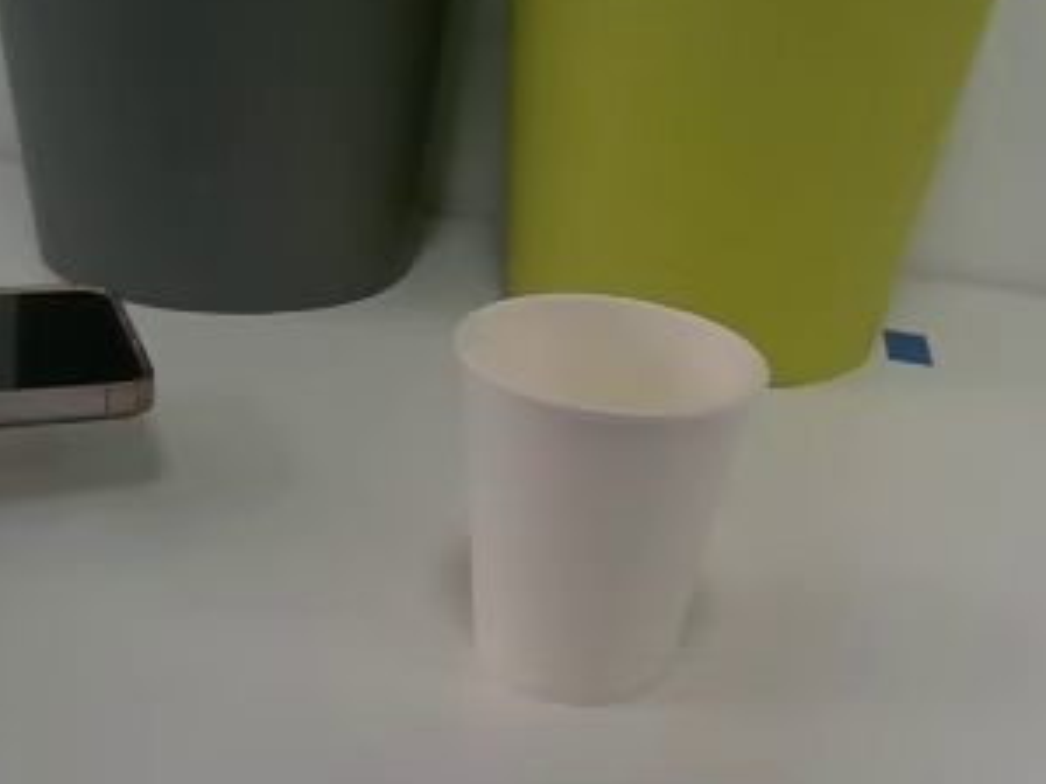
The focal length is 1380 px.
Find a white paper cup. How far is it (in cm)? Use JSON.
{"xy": [596, 463], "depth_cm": 29.0}
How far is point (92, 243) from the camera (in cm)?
53.0
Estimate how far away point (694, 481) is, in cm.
30.2
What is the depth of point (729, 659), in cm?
36.2
